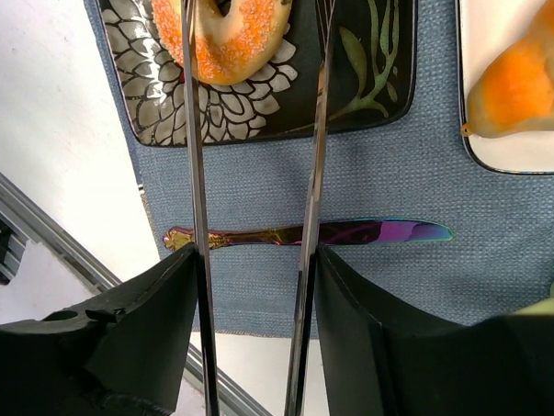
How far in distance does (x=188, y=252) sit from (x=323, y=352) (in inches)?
2.30

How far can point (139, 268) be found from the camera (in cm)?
34.7

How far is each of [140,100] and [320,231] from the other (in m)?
0.158

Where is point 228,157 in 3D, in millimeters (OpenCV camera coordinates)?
(-36, -37, 265)

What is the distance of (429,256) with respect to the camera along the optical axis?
23.5 centimetres

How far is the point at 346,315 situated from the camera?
0.084 metres

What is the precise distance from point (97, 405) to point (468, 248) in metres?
0.220

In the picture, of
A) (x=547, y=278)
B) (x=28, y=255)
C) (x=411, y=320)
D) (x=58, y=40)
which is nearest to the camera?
(x=411, y=320)

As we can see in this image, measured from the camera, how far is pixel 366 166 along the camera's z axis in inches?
9.04

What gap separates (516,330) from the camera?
1.30 inches

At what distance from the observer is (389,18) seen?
18.4 centimetres

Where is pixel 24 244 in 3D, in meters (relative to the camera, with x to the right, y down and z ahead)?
(-0.287, 0.042, 0.401)

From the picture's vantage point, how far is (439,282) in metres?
0.238

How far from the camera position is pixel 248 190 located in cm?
26.7

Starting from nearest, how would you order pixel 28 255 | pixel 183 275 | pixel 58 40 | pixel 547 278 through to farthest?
pixel 183 275 → pixel 547 278 → pixel 58 40 → pixel 28 255

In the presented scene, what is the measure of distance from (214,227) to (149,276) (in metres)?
0.190

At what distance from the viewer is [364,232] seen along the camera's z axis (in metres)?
0.248

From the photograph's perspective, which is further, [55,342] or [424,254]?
[424,254]

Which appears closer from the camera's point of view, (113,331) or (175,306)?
(113,331)

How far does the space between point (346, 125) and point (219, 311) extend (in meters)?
0.204

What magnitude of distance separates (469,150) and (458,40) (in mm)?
53

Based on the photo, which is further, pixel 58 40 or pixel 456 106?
pixel 58 40

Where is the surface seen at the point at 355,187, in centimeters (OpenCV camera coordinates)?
(5.1, -1.3, 23.7)
